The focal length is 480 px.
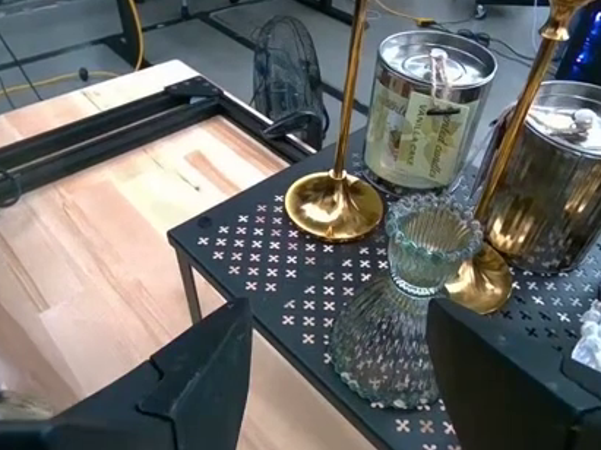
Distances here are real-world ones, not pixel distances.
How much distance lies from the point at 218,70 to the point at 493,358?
2.720 metres

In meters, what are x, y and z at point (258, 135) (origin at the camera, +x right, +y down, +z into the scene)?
(-0.055, -0.117, 0.623)

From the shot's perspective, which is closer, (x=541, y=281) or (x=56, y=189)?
(x=541, y=281)

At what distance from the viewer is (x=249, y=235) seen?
0.307m

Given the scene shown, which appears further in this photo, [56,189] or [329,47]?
[329,47]

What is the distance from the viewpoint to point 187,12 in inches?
122.64

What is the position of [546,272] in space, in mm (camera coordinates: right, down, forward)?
(152, 30, 290)

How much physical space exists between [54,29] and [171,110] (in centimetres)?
279.2

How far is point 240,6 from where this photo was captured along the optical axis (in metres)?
3.328

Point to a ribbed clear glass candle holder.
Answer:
(407, 319)

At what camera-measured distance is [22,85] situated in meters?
2.456

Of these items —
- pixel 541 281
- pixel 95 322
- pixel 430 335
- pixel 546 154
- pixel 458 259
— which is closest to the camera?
pixel 430 335

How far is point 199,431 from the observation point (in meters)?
0.067

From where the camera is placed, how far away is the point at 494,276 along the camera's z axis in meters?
0.278

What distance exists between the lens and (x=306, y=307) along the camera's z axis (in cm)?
26.9

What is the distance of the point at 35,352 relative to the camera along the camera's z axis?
1.291 ft

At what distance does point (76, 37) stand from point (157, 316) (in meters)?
2.946

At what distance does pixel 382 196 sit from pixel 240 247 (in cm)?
11.0
